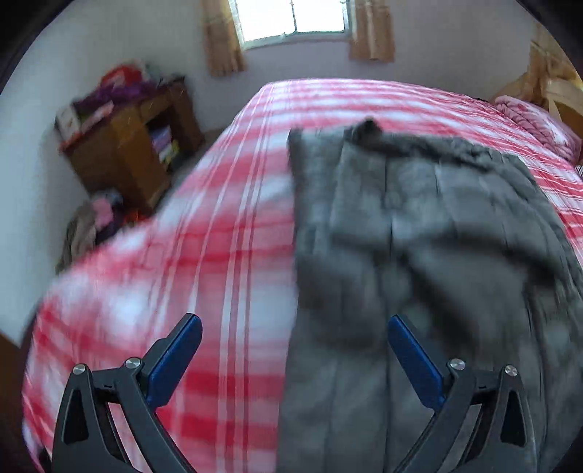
Prompt: What's the z-distance of the surface at column 268, row 72 from the camera?
Response: 1662 mm.

Prompt: What's the z-distance of the surface at column 273, row 436 from the camera?
Response: 141 mm.

Prompt: What's the z-distance of the surface at column 407, row 118 from the camera?
Response: 546 mm.

Prompt: What's the z-distance of the surface at column 351, row 302 from the camera?
Response: 182 mm.

Prompt: What's the z-distance of the surface at column 402, row 147 from the camera?
Response: 316 mm.

Prompt: What's the z-distance of the surface at column 304, row 418 from the camera?
Response: 141 mm.

Prompt: Could you work out the distance between the surface at column 402, row 147 and the surface at column 304, row 418?
Response: 387 mm.

Prompt: Need depth of the surface at column 284, row 186 from the camera.
Response: 348 mm.

